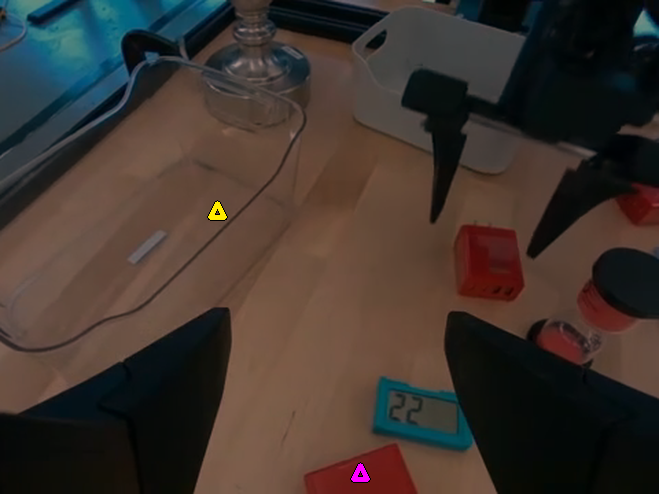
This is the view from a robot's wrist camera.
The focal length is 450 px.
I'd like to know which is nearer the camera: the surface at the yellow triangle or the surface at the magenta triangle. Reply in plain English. Between the surface at the magenta triangle and the surface at the yellow triangle, the nearer to the camera turns out to be the surface at the magenta triangle.
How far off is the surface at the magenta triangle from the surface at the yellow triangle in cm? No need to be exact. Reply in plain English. A straight line from the surface at the yellow triangle to the surface at the magenta triangle would be 26 cm long.
